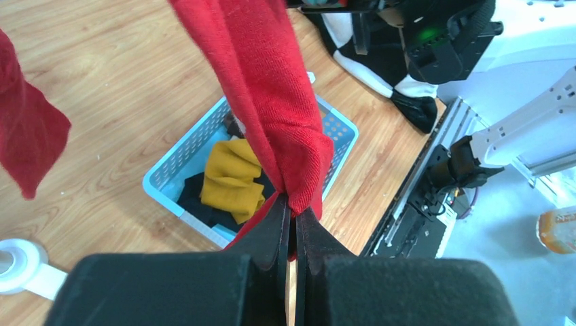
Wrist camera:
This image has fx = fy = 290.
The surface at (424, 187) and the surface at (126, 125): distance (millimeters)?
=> roughly 578 millimeters
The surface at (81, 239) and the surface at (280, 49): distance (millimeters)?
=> roughly 404 millimeters
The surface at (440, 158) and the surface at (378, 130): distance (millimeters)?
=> roughly 167 millimeters
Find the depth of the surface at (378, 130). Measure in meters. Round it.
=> roughly 0.65 meters
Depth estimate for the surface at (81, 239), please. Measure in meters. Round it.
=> roughly 0.38 meters
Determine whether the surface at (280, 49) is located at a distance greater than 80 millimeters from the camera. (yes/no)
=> yes
